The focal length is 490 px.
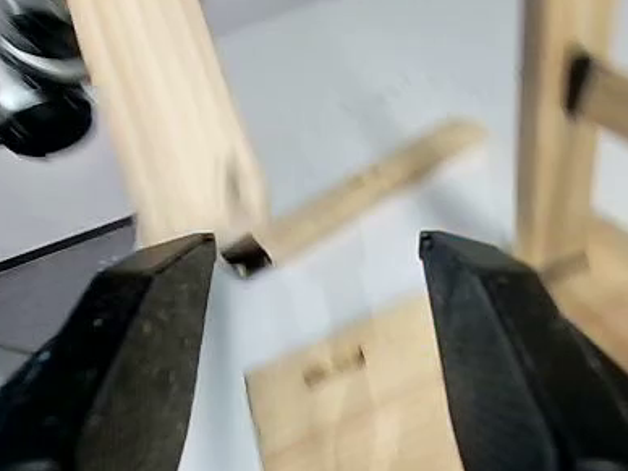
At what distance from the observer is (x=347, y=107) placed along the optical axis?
0.518 metres

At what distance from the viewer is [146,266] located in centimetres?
7.9

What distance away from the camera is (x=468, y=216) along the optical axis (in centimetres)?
34.5

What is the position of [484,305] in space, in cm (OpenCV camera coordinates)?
(2.4, 1.0, 6.8)

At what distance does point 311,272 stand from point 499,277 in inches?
11.25

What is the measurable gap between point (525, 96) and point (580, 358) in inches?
6.81

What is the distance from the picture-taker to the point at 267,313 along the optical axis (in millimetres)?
341

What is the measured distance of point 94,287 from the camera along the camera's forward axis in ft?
0.243

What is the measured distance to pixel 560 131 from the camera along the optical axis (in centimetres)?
20.8

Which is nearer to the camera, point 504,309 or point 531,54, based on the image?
point 504,309

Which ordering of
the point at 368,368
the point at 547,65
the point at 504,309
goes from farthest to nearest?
1. the point at 368,368
2. the point at 547,65
3. the point at 504,309

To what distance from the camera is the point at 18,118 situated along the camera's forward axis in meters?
0.347

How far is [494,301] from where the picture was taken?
6.7cm

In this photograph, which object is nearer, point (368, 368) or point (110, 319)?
point (110, 319)

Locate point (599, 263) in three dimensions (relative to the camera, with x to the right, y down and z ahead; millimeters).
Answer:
(153, 15, 257)

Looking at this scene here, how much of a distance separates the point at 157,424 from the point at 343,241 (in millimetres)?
298

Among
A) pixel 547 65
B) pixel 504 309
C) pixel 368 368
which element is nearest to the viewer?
pixel 504 309

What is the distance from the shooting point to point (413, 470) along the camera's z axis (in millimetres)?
216

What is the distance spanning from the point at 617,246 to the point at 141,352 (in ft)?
0.884

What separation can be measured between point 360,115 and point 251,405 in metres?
0.324

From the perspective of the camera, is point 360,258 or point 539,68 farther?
point 360,258

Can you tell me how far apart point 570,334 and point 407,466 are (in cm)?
17.8

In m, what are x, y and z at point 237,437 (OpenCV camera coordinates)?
(-0.043, 0.113, 0.282)
